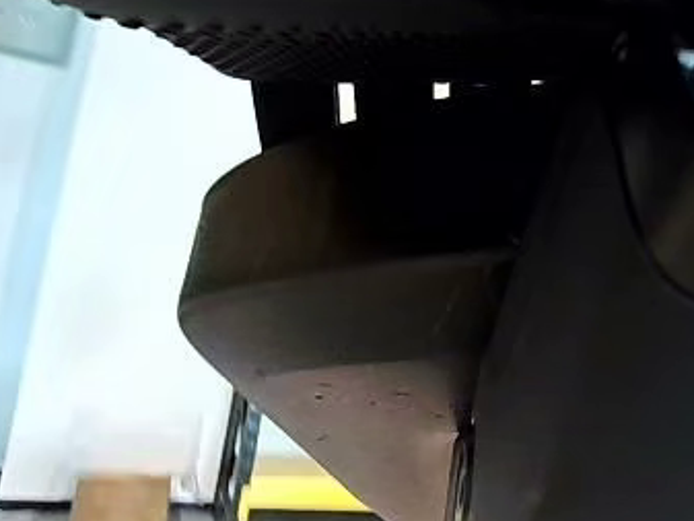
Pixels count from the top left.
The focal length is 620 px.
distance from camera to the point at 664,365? About 0.065 m from the camera.
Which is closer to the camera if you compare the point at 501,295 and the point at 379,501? Closer: the point at 501,295
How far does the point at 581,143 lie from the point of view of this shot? Estimated at 0.063 m.
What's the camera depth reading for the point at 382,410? It's about 0.108 m away.
